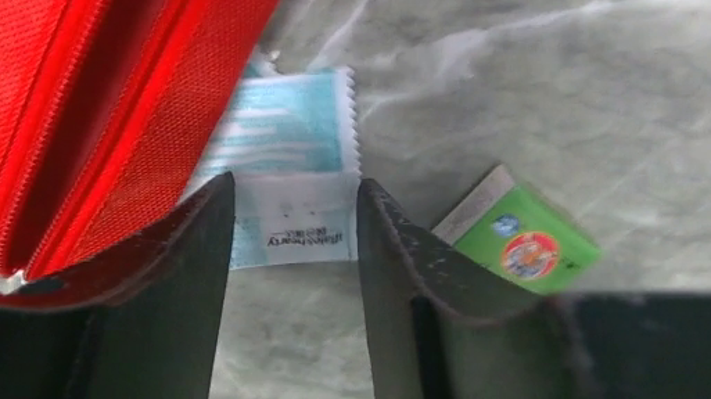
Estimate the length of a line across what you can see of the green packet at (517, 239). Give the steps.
Physical size: about 3.6 cm
Endpoints: (466, 198), (569, 282)
Apparent size = sqrt((569 - 466)^2 + (282 - 198)^2) = 133 px
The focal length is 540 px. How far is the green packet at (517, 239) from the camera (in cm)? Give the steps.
Depth = focal length * physical size / apparent size = 540 * 3.6 / 133 = 14.6 cm
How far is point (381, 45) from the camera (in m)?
0.14
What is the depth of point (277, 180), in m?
0.15
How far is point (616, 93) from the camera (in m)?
0.15
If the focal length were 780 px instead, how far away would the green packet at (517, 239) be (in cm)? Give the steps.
Depth = focal length * physical size / apparent size = 780 * 3.6 / 133 = 21.1 cm
